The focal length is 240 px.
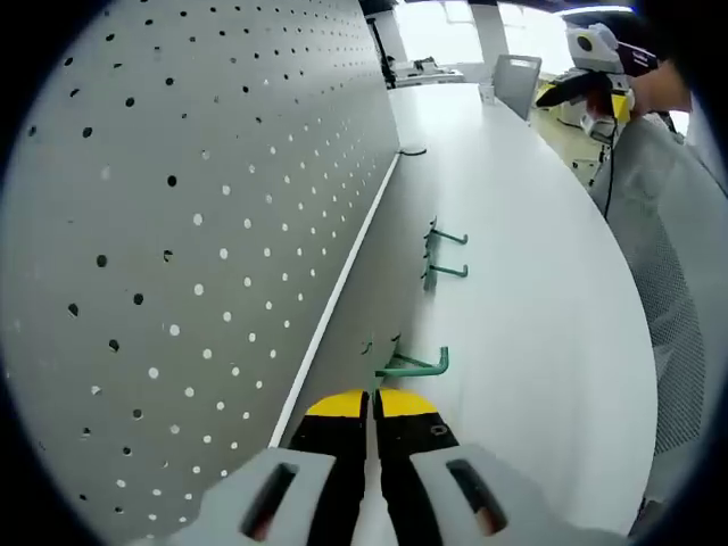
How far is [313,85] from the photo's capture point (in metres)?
0.169

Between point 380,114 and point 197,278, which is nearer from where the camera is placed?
point 197,278

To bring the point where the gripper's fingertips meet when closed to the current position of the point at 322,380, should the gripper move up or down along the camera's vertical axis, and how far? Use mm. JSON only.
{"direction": "down", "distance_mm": 38}

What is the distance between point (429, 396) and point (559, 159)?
505 mm

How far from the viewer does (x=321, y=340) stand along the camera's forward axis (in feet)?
0.715

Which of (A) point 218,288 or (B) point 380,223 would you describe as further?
(B) point 380,223

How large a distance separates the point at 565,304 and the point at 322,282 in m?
0.236

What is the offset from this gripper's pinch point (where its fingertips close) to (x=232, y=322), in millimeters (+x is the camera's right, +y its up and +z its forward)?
(-79, 23, 3)

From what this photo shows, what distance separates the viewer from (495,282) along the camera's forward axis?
8.18 inches

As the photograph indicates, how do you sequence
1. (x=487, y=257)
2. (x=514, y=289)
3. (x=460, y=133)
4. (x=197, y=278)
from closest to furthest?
(x=197, y=278), (x=514, y=289), (x=487, y=257), (x=460, y=133)

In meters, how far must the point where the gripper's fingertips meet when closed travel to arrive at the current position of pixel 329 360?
0.087

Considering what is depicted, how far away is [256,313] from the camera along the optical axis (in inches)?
5.78

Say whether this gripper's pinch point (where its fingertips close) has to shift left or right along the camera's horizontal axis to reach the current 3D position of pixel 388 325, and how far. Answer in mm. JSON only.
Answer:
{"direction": "right", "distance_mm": 21}

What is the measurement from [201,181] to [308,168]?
10.5 cm

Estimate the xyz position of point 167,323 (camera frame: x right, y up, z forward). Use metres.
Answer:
(-0.098, -0.022, 0.086)

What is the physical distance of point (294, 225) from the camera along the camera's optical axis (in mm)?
177

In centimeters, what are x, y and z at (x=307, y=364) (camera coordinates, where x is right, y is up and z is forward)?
(-5.3, -7.8, 20.2)

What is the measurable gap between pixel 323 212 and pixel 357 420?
0.183 meters

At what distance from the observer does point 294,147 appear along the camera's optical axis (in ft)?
0.540

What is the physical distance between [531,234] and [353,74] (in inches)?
12.05

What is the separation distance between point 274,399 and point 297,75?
27.1cm

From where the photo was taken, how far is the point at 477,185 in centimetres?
31.7

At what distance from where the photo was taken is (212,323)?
113 mm

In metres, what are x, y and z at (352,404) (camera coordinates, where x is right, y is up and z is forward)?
(-0.006, -0.053, 0.091)

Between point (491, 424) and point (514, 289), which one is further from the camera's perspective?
point (514, 289)

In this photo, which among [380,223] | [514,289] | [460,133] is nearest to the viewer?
[514,289]

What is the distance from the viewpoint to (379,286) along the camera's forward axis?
9.55 inches
